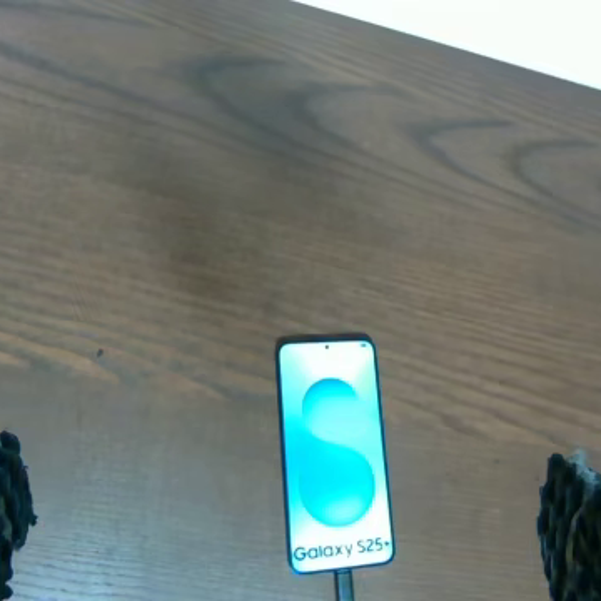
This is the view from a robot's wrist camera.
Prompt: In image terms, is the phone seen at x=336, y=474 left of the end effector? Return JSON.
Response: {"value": false}

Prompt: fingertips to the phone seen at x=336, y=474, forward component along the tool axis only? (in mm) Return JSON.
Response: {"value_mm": 217}

